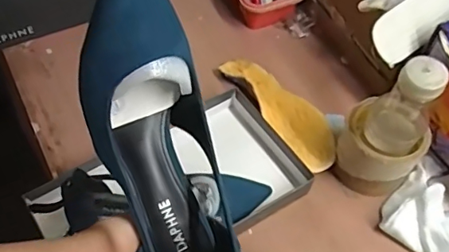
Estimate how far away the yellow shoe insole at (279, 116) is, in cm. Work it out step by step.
Edge pixels: (233, 60), (331, 167)
True span ≈ 19.2 cm
Apparent span = √((331 − 233)² + (167 − 60)²) = 145 px
Focal length ≈ 510 px
Distance from the camera = focal length × true span ÷ apparent span = 510 × 19.2 ÷ 145 = 67.5 cm
